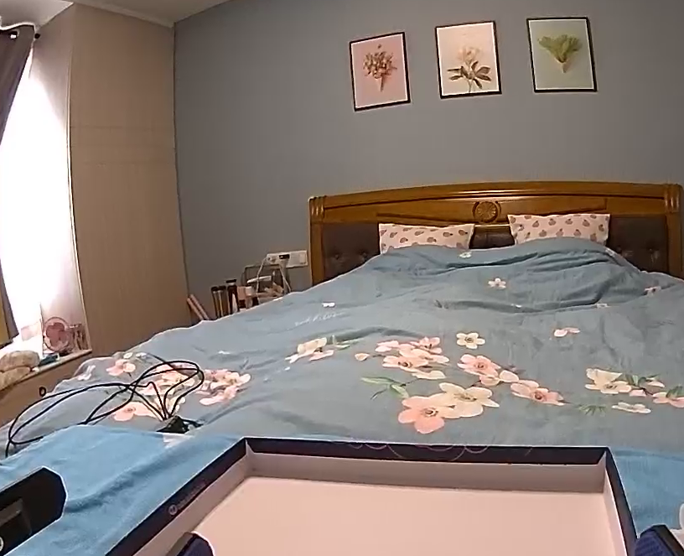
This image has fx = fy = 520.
The vector from pixel column 560, row 207 to the bed at column 503, row 349 has a length of 1.41 m.
Between the bed at column 503, row 349 and pixel column 164, row 59, the object deeper in the scene is pixel column 164, row 59.
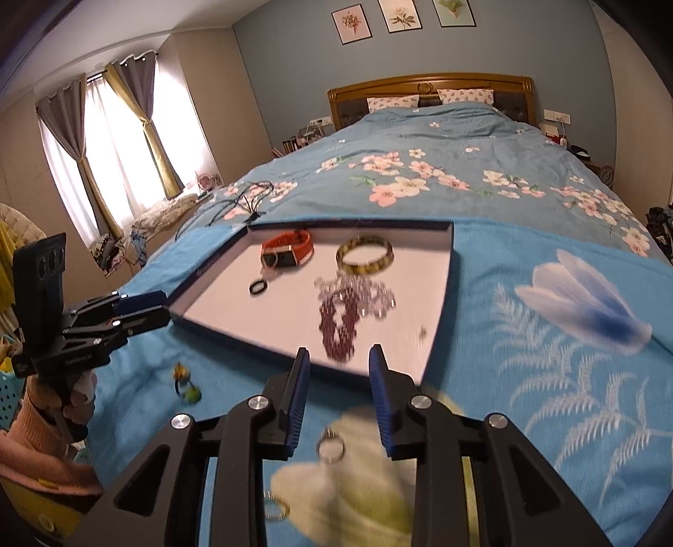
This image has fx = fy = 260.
The vector from pixel column 359, row 81 to pixel column 263, row 405 has a length of 2.55 m.
Between pixel column 433, row 240 and pixel column 263, row 405, the object deeper in the scene is pixel column 433, row 240.
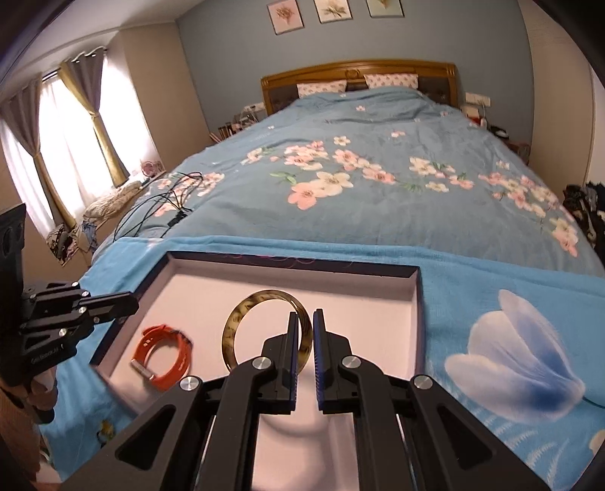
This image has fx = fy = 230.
The vector from pixel column 371, row 289 to pixel column 365, row 157 has a length of 0.58 m.
Between pixel column 339, row 173 and pixel column 469, row 317, the object deeper in the scene is pixel column 339, row 173.
